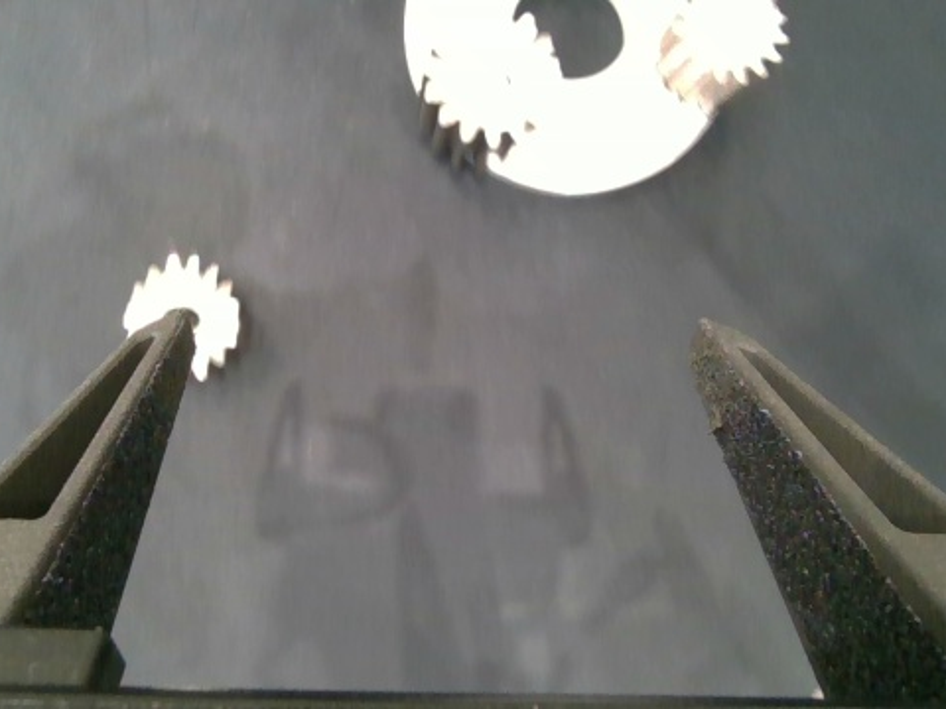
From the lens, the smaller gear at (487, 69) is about 9.9 inches away.
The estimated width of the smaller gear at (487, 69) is 2.3 inches.
